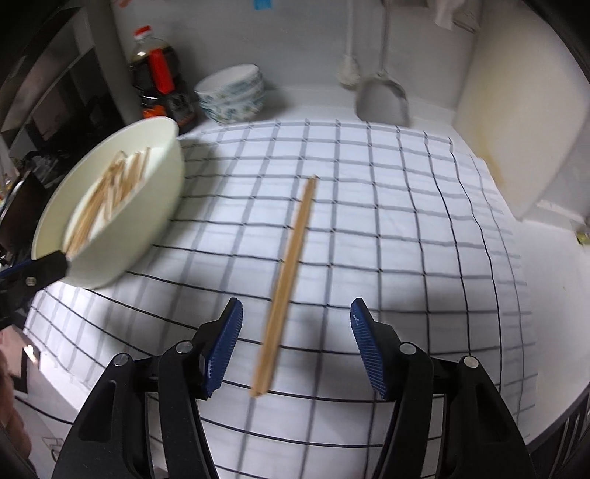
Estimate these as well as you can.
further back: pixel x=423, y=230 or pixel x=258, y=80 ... pixel x=258, y=80
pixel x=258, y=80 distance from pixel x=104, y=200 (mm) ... 315
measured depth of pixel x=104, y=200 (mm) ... 255
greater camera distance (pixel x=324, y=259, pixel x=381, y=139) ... pixel x=381, y=139
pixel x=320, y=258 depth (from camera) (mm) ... 211
